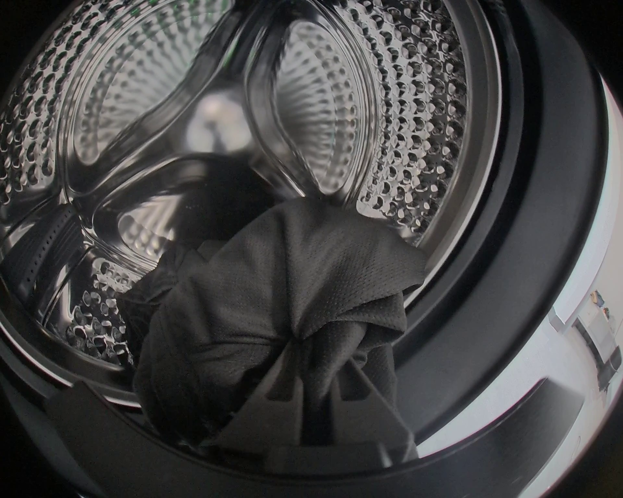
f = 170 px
The camera is separated from pixel [314, 162] by 253 millimeters.
Of the two, pixel [339, 166] and pixel [163, 191], the one nearest the camera is pixel [163, 191].
The range from the camera to pixel [357, 138] is 253 millimeters.
Pixel [376, 173] sits 255 millimeters from the camera.
